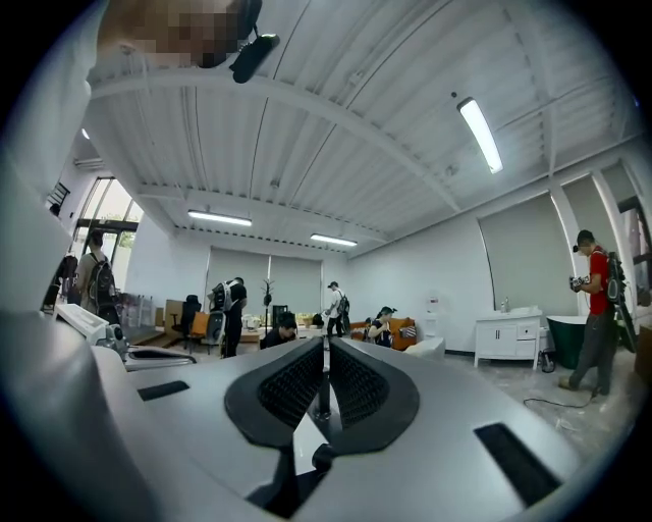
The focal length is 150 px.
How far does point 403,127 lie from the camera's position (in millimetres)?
1204

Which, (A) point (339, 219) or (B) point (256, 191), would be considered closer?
(B) point (256, 191)

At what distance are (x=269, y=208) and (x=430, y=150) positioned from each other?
256.4 centimetres

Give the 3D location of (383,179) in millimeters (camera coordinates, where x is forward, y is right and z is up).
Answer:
(2022, 830, 1205)

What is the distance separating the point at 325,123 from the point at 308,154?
445 mm

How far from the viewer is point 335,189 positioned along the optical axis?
2.253 metres

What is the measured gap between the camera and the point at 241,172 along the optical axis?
1801mm

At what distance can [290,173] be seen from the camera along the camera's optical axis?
191.7cm

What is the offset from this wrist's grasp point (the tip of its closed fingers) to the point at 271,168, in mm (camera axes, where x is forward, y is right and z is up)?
(1687, -728, 1293)

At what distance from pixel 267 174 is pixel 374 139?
1.450m

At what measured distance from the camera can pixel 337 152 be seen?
5.229ft

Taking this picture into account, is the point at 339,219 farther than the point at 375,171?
Yes

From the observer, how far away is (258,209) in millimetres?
2444

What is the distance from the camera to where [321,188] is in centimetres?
222.5

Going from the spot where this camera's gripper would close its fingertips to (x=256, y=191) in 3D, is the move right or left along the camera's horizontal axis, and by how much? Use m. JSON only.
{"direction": "left", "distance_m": 1.125}

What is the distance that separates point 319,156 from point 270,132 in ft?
2.071

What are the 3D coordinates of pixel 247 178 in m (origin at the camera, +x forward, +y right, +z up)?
(1.923, -1.157, 1.206)

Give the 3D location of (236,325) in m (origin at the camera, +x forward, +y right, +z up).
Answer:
(1.951, -1.305, -0.923)

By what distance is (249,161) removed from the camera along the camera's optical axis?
1.632 meters

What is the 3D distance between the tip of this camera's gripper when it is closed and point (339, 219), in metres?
3.229

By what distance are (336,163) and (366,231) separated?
1.977 m

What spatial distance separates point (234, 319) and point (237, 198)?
76.54 inches

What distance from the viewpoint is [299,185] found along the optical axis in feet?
7.038
